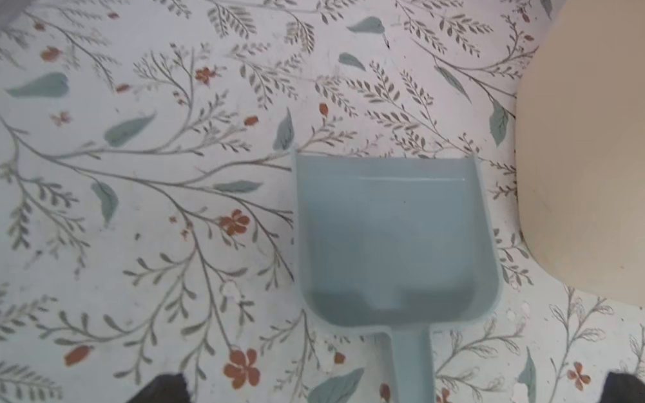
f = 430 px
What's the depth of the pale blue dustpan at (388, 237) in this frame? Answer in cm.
27.8

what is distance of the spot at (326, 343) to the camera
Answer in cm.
25.4

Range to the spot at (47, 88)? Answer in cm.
30.5

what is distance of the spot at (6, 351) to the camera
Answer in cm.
24.9

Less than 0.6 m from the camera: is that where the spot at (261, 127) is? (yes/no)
Yes

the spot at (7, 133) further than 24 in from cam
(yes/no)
No

